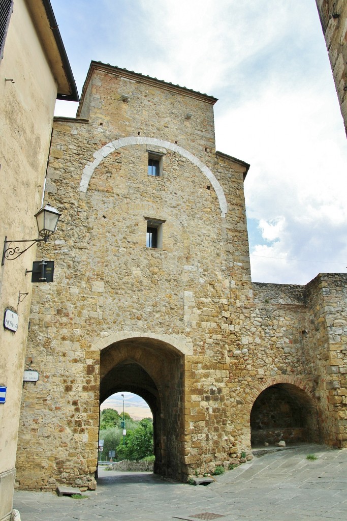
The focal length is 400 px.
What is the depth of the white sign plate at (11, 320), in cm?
547.9
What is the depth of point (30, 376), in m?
7.961
